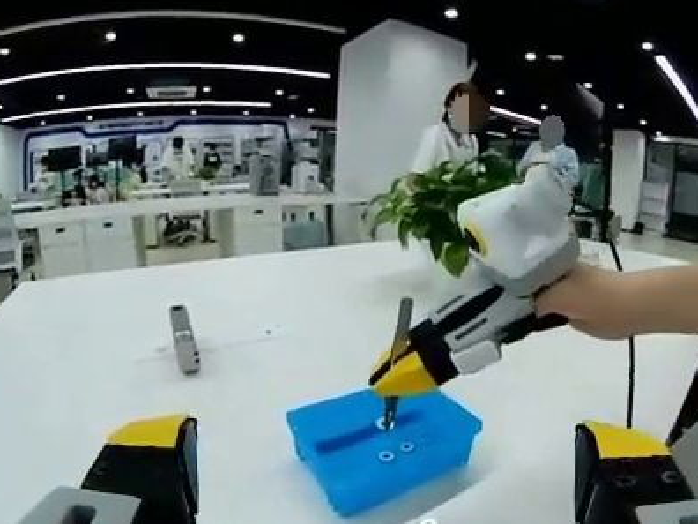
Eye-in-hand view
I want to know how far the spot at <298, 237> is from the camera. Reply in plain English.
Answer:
Looks like 3.50 meters.
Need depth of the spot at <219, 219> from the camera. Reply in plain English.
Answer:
Somewhere near 3.05 meters.
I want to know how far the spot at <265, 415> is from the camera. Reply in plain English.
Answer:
About 0.42 meters from the camera.
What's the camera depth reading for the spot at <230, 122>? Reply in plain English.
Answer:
It's roughly 5.20 meters from the lens.
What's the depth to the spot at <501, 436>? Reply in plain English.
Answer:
That's 0.37 meters.
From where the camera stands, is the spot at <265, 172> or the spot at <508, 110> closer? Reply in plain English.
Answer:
The spot at <265, 172> is the nearer one.
